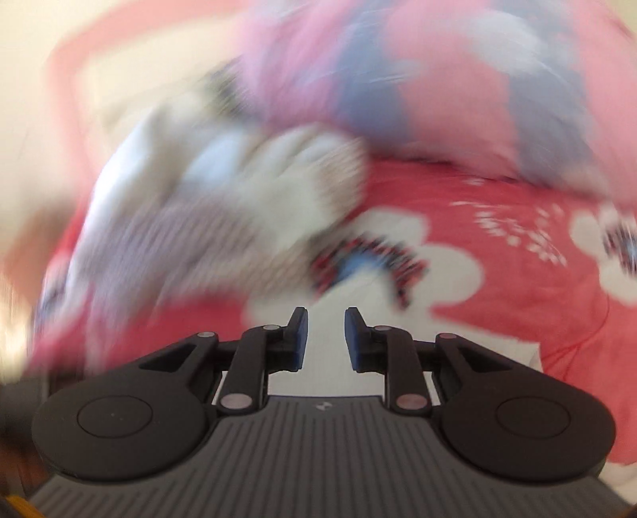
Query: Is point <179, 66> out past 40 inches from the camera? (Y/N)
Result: N.
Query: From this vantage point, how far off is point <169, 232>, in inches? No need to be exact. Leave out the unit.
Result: 12
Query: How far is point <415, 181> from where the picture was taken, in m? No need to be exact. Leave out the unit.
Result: 0.47
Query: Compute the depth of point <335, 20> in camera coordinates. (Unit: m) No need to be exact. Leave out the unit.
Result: 0.39
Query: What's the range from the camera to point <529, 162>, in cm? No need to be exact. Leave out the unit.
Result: 37
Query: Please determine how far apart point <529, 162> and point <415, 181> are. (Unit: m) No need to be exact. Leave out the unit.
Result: 0.20
